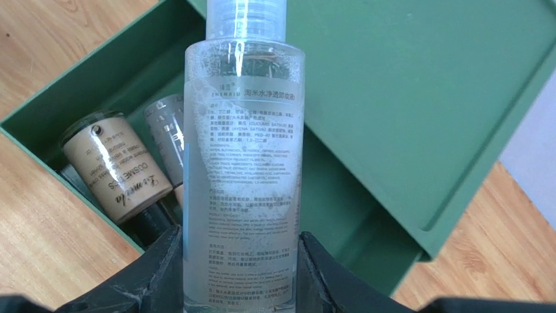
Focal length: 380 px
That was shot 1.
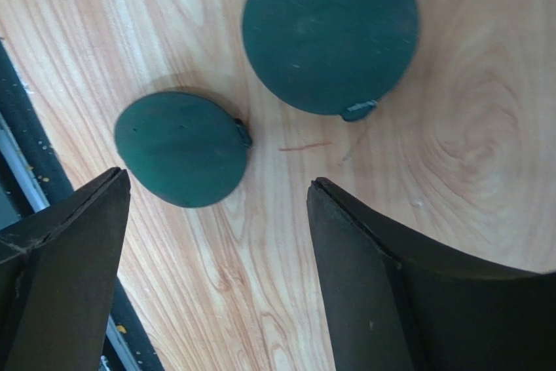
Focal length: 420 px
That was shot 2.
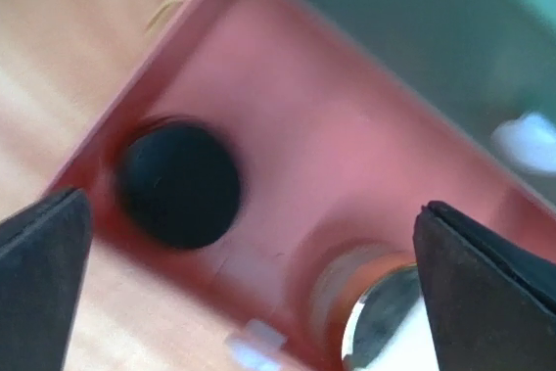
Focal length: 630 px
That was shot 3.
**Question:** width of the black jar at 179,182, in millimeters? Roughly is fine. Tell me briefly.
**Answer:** About 47 mm across.

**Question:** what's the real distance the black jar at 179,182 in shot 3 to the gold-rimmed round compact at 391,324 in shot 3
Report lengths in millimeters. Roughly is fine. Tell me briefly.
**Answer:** About 88 mm apart.

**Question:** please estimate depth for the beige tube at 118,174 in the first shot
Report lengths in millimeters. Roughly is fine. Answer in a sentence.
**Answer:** The beige tube at 118,174 in the first shot sits about 184 mm away.

